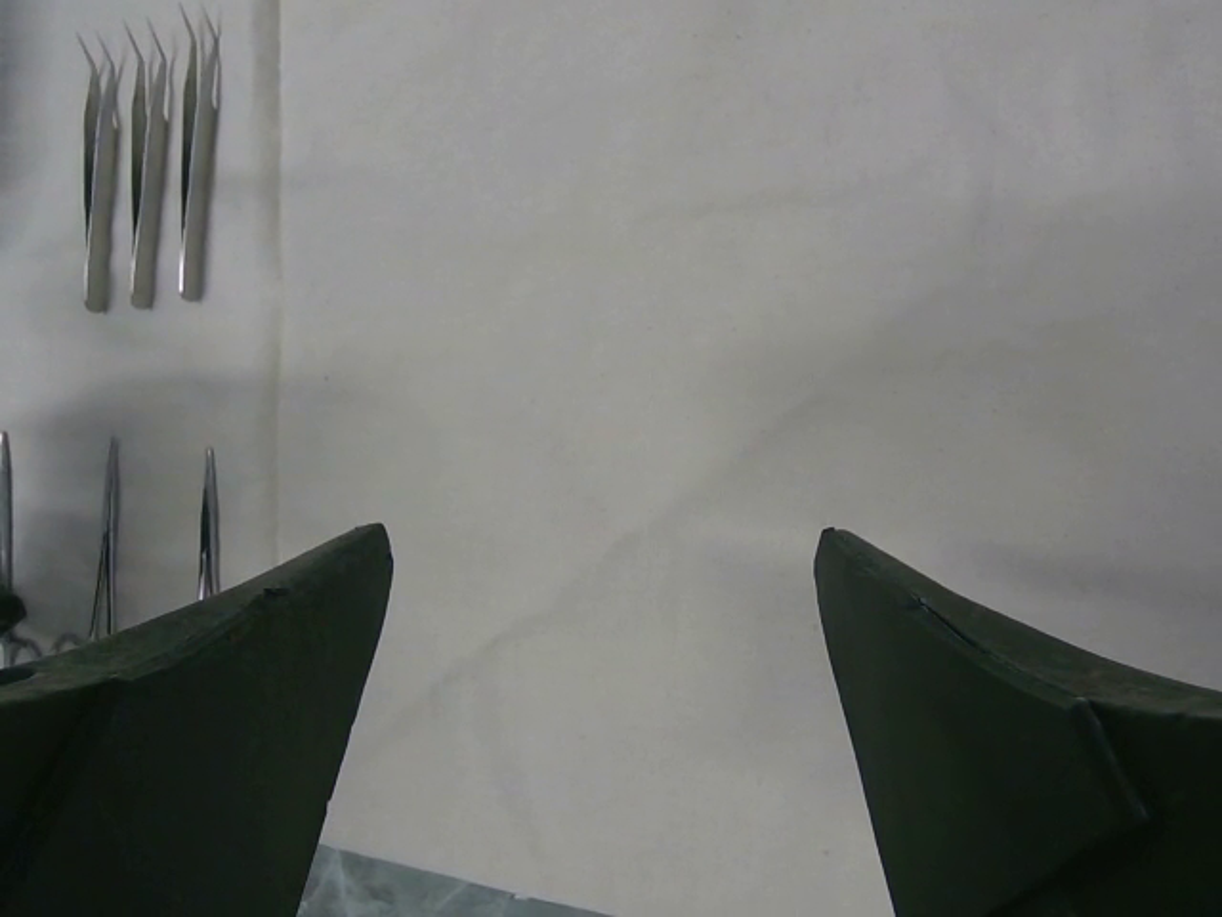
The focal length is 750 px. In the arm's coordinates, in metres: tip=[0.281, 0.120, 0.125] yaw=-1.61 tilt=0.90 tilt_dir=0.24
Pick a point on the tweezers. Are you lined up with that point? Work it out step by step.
Tweezers: pixel (104, 77)
Spot straight below the gripper: (723, 501)
Error right in the image ≈ -0.279 m
Error up in the image ≈ 0.183 m
Image right, in the arm's axes = (cos(yaw), sin(yaw)) = (cos(-1.61), sin(-1.61)) = (-0.039, -0.999)
Image up, in the arm's axes = (-sin(yaw), cos(yaw)) = (0.999, -0.039)
Move = error right · image right + error up · image up = -0.279 · (-0.039, -0.999) + 0.183 · (0.999, -0.039) = (0.194, 0.272) m
Goal = tip + move = (0.281, 0.120) + (0.194, 0.272) = (0.475, 0.392) m
Length of the move = √(0.194² + 0.272²) = 0.334 m
Lined up (within 0.02 m)? 0.334 ≥ 0.02, so no
